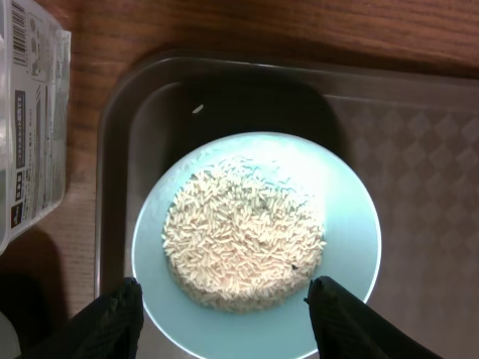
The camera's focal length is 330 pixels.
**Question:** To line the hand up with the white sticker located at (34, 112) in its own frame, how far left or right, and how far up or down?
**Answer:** Left: 0.081 meters / up: 0.036 meters.

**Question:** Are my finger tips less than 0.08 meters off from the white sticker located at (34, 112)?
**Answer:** No.

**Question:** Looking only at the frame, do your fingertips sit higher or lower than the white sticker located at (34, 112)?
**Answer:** Lower.

